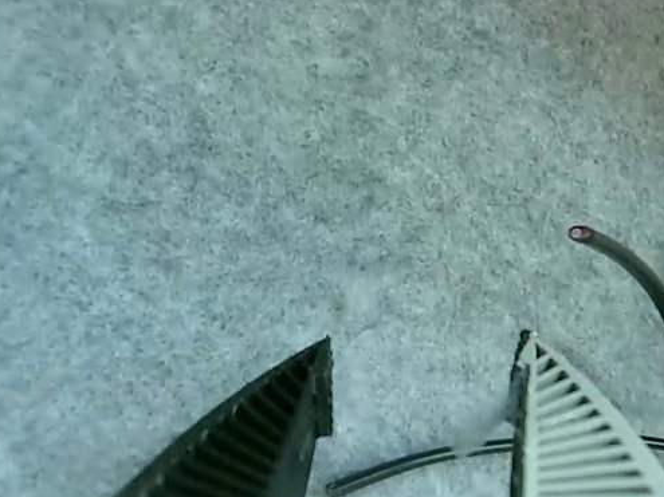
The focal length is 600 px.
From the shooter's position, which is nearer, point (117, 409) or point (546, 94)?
point (117, 409)

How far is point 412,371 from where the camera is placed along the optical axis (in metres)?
0.157

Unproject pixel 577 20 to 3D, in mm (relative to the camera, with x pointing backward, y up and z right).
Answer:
(-208, 78, 84)

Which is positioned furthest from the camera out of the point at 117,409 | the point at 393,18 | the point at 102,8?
the point at 393,18

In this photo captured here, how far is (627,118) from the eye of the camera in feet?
0.674

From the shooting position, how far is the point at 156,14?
159mm

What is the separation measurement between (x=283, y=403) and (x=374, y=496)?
0.174ft

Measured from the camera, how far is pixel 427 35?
0.186m

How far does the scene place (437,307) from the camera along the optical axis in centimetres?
16.4

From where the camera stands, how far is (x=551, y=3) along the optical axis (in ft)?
0.675

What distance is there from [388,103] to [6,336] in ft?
0.370

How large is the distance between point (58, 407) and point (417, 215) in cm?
10.0

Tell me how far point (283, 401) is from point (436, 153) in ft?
0.314

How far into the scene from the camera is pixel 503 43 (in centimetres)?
19.5

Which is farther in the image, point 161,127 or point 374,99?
point 374,99

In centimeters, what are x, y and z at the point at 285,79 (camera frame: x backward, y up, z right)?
(-16.6, 4.5, -1.2)

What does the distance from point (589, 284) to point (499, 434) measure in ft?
0.187

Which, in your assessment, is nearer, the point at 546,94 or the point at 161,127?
the point at 161,127

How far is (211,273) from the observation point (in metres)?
0.147

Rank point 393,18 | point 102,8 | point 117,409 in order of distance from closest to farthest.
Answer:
1. point 117,409
2. point 102,8
3. point 393,18

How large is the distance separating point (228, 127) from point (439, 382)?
8.6 cm

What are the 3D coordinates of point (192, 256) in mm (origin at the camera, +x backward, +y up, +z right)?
(-147, -2, -33)

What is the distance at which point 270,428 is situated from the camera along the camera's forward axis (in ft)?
0.330
